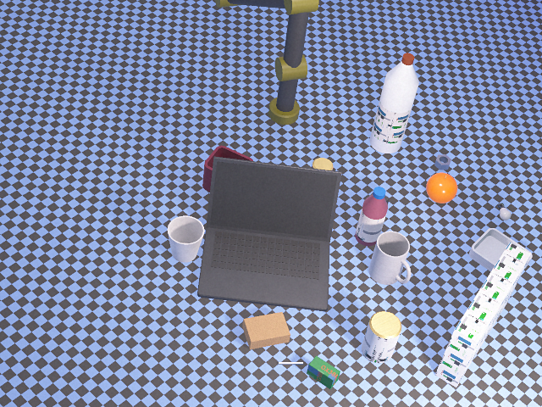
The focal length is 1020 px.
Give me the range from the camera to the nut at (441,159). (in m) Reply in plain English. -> About 2.8 m from the camera.
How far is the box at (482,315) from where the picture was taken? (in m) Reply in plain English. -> Roughly 2.2 m.
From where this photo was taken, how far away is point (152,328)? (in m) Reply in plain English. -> Looks like 2.4 m.
